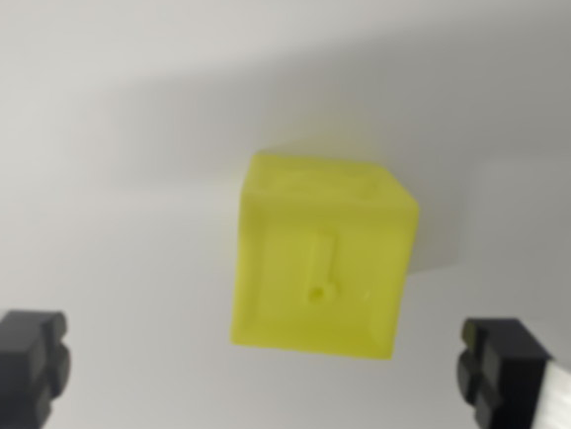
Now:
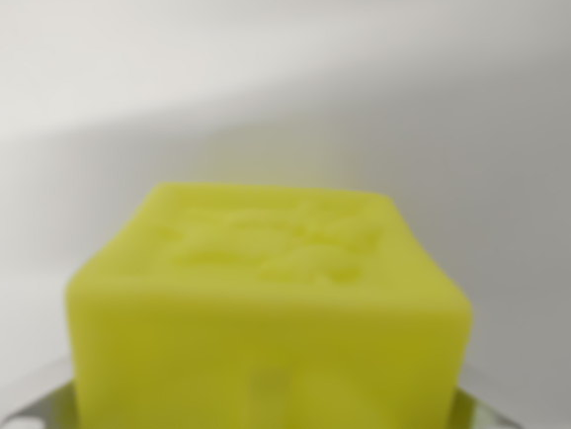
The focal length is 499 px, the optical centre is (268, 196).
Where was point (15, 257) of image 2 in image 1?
[131, 218]
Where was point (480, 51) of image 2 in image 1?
[463, 87]
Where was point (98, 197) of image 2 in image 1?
[193, 177]
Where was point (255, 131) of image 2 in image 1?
[306, 136]
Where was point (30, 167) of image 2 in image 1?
[148, 155]
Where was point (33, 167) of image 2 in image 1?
[150, 155]
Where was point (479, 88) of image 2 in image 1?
[462, 111]
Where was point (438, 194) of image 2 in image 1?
[431, 183]
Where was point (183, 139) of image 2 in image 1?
[256, 139]
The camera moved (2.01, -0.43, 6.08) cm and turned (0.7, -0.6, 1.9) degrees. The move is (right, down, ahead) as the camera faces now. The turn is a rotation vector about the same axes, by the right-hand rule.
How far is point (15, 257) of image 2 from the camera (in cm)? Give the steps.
In image 1: (131, 218)
Lens distortion: small
Without the rotation = (131, 218) rotated by (-0.7, 0.6, -1.9) degrees = (137, 228)
Disparity in x = 137 − 15 = 122 px
Pixels from centre = 137 − 268 = -131 px
Depth = (focal length × move right − pixels from centre × move ahead) / disparity = (499 × 2.01 − (-131) × 6.08) / 122 = (1002.99 − (-796.48)) / 122 = 1799.47 / 122 = 14.7 cm
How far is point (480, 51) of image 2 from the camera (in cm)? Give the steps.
In image 1: (463, 87)
Lens distortion: small
Without the rotation = (463, 87) rotated by (-0.7, 0.6, -1.9) degrees = (465, 86)
Disparity in y = 86 − 51 = 35 px
Pixels from centre = 86 − 196 = -110 px
Depth = (focal length × move down − pixels from centre × move ahead) / disparity = (499 × (-0.43) − (-110) × 6.08) / 35 = (-214.57 − (-668.8)) / 35 = 454.23 / 35 = 13.0 cm
